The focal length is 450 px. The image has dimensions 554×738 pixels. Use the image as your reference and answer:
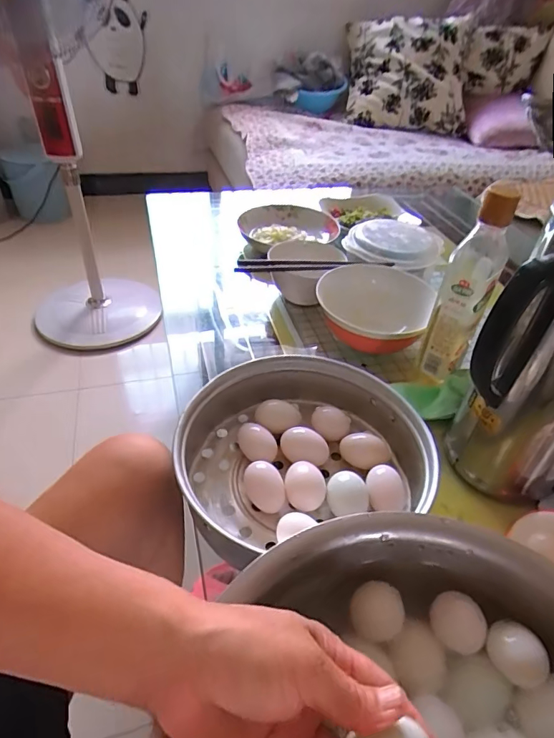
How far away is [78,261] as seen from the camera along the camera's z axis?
4.945 feet

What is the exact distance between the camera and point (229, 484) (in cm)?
47.3

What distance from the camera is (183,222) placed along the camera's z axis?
114.3 centimetres

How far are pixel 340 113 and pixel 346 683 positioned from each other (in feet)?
6.975

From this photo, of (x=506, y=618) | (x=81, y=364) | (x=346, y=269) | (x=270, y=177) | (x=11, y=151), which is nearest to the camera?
(x=506, y=618)

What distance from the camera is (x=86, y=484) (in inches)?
18.75

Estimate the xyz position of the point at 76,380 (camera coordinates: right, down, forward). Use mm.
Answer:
(-536, 32, 1218)

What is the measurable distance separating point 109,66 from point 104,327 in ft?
3.827

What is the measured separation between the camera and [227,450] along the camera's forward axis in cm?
49.7

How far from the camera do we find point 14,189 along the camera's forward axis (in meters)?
1.914

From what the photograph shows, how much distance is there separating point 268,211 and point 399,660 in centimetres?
82.1

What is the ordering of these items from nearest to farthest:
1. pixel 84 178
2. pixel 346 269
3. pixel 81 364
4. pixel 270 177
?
pixel 346 269 → pixel 81 364 → pixel 270 177 → pixel 84 178

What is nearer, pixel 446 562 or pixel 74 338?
pixel 446 562

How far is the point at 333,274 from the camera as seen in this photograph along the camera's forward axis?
0.662m

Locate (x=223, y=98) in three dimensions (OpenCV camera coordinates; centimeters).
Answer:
(-24.8, -125.9, 211.3)

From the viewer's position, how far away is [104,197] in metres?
2.142

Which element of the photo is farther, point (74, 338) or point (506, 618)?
point (74, 338)

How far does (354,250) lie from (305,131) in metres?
1.121

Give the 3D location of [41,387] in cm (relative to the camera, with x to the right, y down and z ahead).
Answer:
(-62.1, 5.0, 119.8)

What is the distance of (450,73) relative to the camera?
1.740 metres

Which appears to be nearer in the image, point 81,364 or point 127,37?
point 81,364

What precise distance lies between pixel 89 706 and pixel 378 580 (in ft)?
2.047

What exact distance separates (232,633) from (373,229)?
67.8 centimetres
